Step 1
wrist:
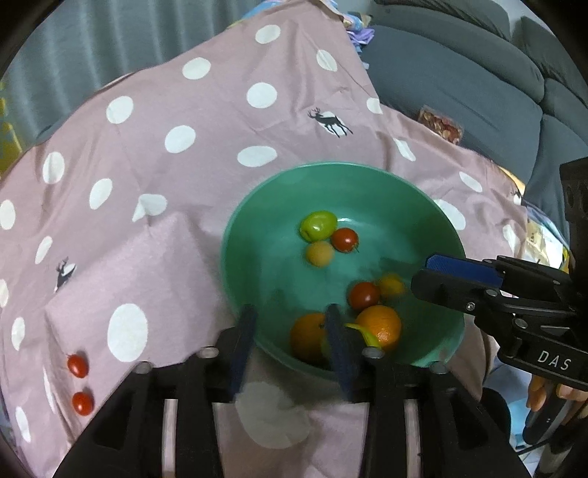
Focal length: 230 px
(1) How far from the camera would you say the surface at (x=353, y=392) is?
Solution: ~6.5 cm
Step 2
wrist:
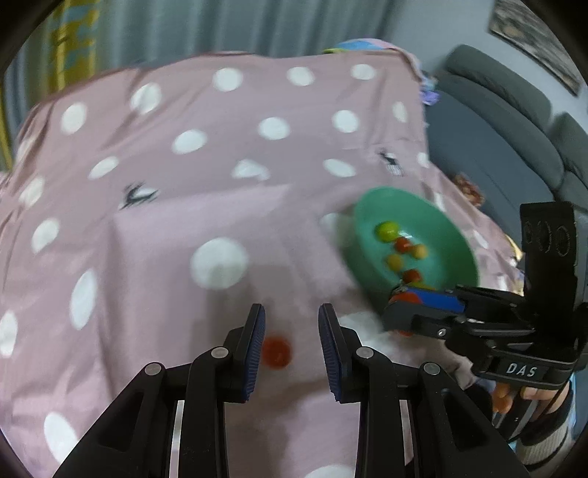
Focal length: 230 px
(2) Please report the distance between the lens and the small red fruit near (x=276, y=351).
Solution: ~21.4 cm
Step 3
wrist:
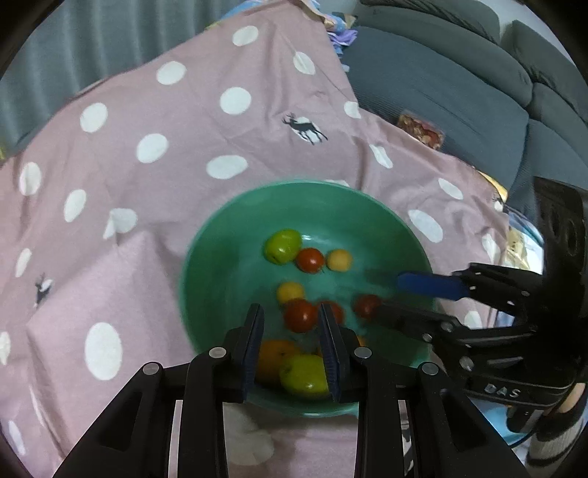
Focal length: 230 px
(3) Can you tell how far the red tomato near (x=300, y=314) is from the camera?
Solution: ~19.1 cm
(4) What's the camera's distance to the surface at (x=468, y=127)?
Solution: ~39.1 cm
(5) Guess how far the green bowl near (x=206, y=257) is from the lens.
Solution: ~19.0 cm
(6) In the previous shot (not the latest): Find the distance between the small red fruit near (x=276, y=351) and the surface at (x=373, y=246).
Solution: ~21.3 cm
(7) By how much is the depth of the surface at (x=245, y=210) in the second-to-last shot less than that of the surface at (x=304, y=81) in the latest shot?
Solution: 10.1 cm
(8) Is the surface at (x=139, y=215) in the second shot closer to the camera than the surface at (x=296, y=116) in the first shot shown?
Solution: yes
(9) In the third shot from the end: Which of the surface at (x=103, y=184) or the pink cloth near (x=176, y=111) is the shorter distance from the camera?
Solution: the surface at (x=103, y=184)
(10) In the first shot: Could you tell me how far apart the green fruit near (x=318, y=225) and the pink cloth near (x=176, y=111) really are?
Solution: ~41.7 cm
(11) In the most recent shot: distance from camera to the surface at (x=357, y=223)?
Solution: ~23.7 cm
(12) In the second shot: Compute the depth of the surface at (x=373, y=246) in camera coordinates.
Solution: ~33.1 cm
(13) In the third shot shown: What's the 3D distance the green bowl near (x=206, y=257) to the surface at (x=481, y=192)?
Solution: ~60.0 cm
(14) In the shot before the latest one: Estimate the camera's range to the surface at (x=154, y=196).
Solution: ~30.8 cm
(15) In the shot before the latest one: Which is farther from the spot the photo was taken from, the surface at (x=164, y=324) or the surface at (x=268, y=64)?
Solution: the surface at (x=268, y=64)
